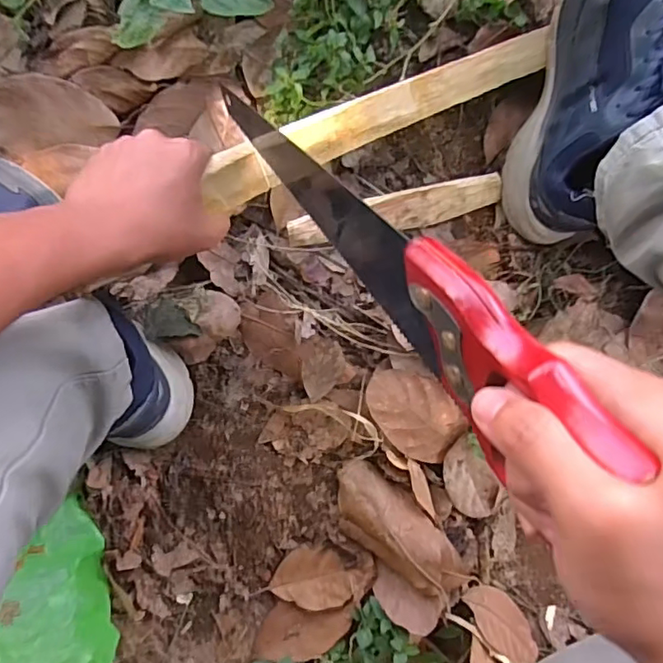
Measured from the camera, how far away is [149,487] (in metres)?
0.545

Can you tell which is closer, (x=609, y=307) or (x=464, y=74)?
(x=464, y=74)

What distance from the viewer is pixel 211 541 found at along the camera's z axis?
56.3cm

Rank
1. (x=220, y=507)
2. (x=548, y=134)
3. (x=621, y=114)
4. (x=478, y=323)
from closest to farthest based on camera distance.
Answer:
(x=478, y=323) → (x=621, y=114) → (x=548, y=134) → (x=220, y=507)

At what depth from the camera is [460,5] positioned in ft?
1.796

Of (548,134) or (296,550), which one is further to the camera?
(296,550)

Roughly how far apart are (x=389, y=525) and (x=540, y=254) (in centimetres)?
31.2

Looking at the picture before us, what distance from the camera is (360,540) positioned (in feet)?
1.821

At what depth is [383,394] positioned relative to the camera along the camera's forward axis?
54.4 cm

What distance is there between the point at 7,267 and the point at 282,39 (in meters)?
0.357

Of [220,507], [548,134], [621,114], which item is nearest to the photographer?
[621,114]

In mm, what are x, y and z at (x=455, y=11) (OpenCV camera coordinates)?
(119, -303, 553)

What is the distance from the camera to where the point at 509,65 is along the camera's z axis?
1.668 feet

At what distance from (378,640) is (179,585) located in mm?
203

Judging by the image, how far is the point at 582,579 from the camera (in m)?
0.177

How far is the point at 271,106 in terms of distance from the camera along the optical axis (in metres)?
0.533

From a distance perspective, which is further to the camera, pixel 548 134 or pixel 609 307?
pixel 609 307

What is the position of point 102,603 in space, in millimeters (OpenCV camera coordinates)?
(-192, 229, 470)

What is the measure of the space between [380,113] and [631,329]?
1.097ft

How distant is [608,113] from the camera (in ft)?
1.508

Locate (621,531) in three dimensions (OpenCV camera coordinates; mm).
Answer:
(88, 61, 165)

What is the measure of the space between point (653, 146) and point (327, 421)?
36.6 centimetres

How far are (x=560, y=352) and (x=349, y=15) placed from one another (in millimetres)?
411
